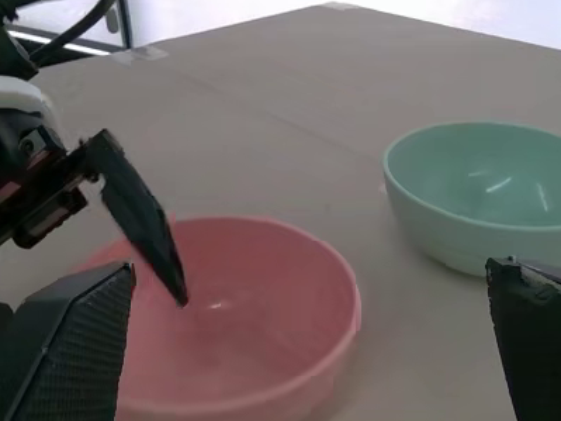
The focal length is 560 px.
What depth does the camera see the spot at (409, 300) at?
=> 30.7 cm
Say the depth of the spot at (536, 341).
=> 8.3 cm
how far past the spot at (387, 169) is the spot at (357, 193), depth-wise
=> 10.1 cm
Depth estimate for the spot at (553, 303), please.
=> 7.9 cm
Give me the depth of the spot at (163, 58).
=> 72.1 cm
Need depth of the spot at (443, 283) from the camera.
=> 32.2 cm
distance the spot at (536, 341) and the spot at (409, 300)
=> 22.8 cm
Quick check: how far is the spot at (163, 58) from the spot at (443, 283)?
=> 52.7 cm
